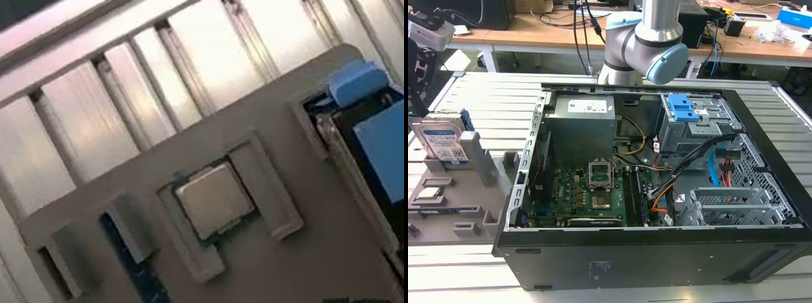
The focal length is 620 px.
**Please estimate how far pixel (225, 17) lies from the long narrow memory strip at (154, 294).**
0.152 metres.

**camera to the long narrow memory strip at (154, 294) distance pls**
0.335 metres.

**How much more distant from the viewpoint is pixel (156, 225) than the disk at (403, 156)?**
0.165 metres.

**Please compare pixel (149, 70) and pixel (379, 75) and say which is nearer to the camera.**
Pixel (379, 75).

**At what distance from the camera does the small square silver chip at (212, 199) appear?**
0.331 metres.

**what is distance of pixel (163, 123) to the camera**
0.351 metres.

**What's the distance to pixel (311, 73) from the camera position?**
0.328 metres.

